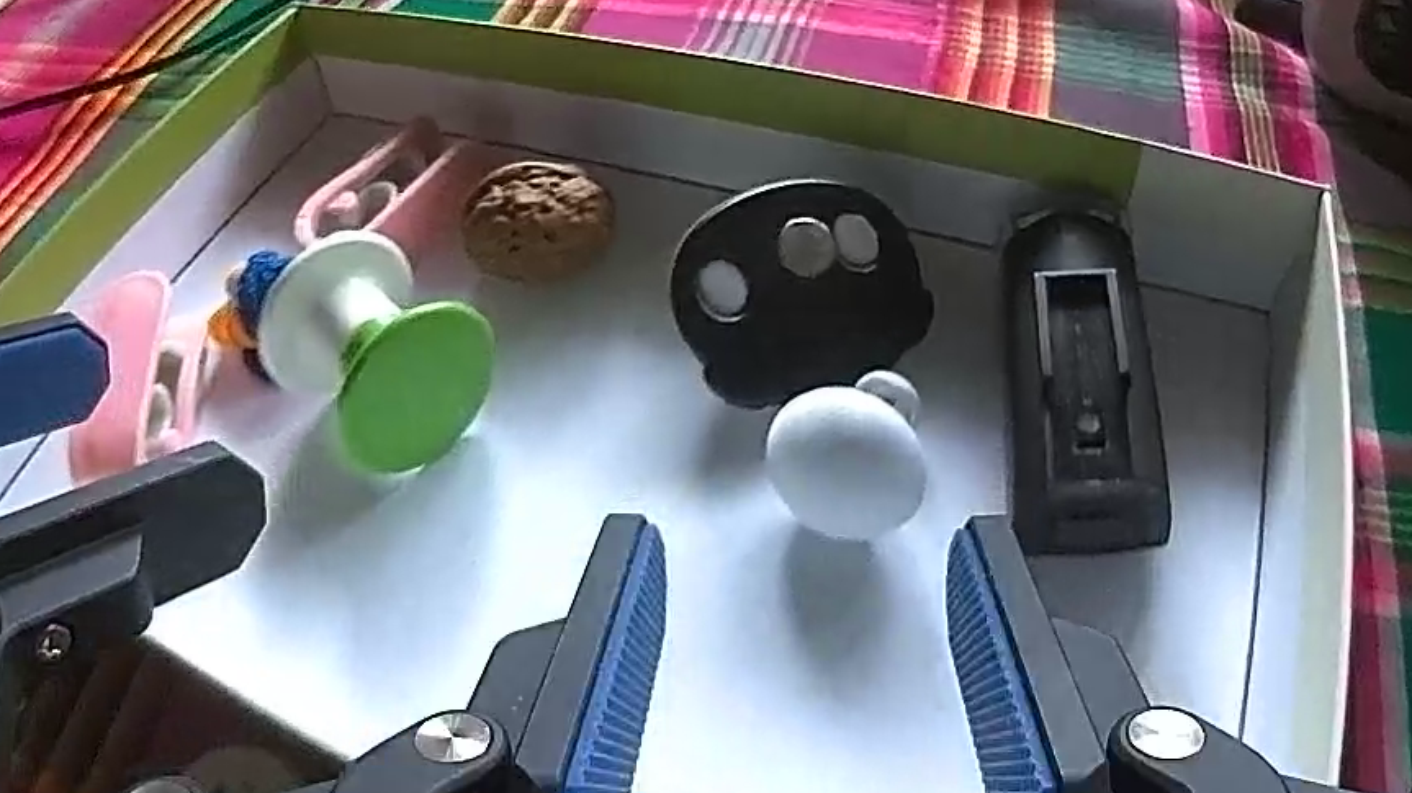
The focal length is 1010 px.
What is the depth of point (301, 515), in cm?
16.4
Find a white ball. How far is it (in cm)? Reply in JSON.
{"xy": [845, 461], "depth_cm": 15.0}
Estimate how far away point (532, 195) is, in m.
0.186
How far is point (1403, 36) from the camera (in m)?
0.215
